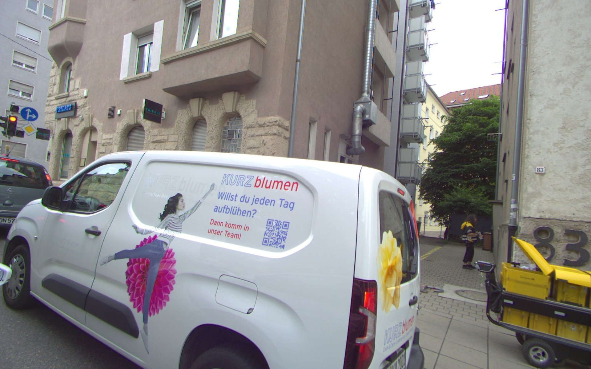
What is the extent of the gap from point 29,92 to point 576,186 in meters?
39.5

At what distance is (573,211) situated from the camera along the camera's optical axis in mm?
4558

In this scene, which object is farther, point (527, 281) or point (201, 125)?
point (201, 125)

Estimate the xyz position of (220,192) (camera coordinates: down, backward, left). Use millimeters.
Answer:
(-5, -2068, 521)

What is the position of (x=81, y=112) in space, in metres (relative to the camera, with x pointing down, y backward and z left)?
(-3.43, -13.45, 9.54)

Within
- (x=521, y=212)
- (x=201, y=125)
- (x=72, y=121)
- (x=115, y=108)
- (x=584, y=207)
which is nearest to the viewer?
(x=584, y=207)

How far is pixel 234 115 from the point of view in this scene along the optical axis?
873 cm

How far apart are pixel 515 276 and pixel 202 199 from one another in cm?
396

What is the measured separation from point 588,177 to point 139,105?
12316 millimetres

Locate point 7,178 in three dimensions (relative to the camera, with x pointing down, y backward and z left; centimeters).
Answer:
(-31, -681, 649)

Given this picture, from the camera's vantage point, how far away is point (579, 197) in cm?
453

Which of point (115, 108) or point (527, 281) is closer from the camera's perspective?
point (527, 281)

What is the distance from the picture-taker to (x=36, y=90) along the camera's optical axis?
96.2ft

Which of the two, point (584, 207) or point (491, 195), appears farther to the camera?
point (491, 195)

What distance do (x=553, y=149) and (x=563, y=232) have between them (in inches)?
48.8

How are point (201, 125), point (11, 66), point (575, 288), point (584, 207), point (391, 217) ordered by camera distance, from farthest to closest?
point (11, 66) > point (201, 125) > point (584, 207) > point (575, 288) > point (391, 217)

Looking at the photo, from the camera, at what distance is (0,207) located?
5553 millimetres

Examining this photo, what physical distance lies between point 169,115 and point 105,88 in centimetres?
472

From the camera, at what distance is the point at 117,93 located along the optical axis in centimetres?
1198

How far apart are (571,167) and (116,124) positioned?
1352 cm

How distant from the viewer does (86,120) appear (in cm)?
1296

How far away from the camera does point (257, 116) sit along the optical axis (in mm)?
8018

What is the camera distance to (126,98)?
38.1 ft
